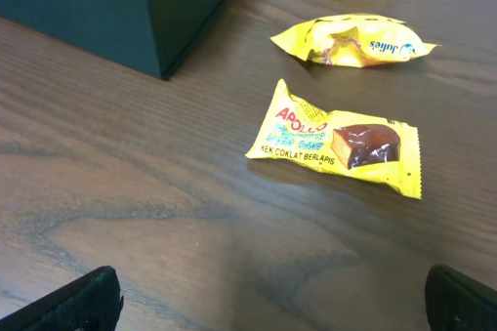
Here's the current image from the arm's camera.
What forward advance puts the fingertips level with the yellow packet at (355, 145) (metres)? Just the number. 0.113
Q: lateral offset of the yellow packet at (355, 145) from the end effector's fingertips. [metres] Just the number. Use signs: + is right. 0.054
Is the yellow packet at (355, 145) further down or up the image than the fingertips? up
